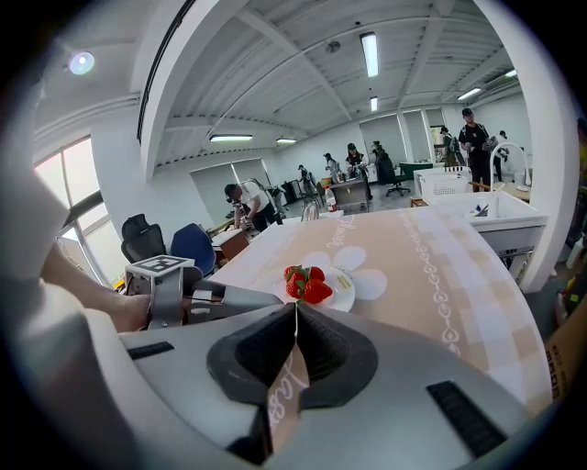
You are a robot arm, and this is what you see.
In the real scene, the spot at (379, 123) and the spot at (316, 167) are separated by 2.92 m, point to point.
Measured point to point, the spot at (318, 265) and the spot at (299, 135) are 5.44 m apart.
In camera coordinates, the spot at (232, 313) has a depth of 0.13 m.
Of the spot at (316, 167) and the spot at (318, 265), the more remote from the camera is the spot at (316, 167).
